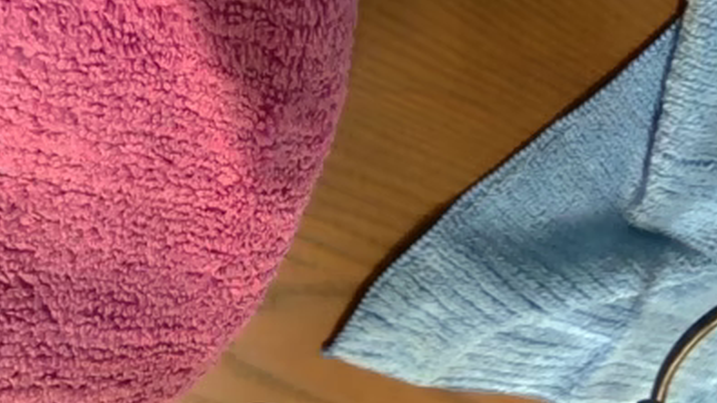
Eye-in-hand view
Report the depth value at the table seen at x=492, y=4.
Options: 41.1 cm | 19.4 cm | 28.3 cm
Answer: 19.4 cm
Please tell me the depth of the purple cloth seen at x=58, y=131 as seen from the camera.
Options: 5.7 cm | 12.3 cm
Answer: 12.3 cm
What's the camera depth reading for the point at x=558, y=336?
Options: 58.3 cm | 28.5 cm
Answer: 28.5 cm
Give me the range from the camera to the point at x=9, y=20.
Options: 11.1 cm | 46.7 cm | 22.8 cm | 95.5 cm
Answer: 11.1 cm
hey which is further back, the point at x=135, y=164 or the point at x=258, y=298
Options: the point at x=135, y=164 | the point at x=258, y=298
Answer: the point at x=258, y=298
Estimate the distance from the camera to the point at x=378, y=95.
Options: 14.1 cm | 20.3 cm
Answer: 20.3 cm
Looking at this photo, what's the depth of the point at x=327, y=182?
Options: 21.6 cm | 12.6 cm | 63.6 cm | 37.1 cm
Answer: 21.6 cm
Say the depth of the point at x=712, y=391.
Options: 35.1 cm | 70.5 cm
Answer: 35.1 cm
